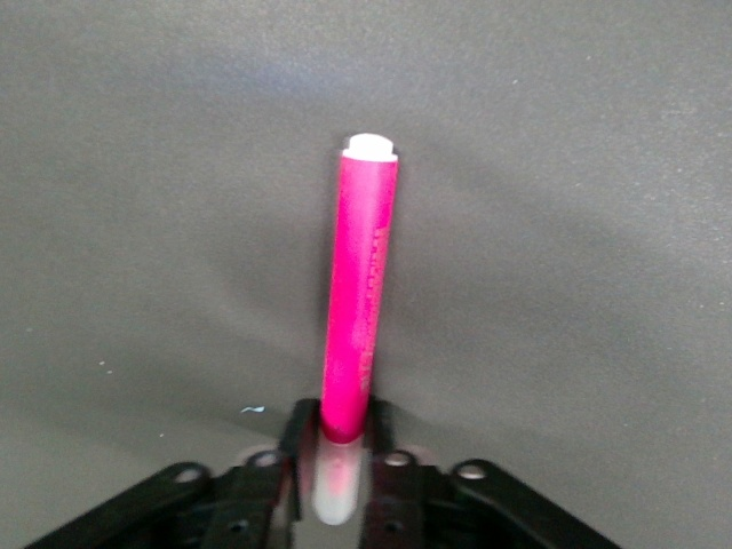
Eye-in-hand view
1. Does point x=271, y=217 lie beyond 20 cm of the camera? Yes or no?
no
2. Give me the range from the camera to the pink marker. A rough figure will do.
Roughly 13 cm.
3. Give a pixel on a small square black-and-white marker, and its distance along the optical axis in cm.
This image doesn't seem to have a small square black-and-white marker in it.
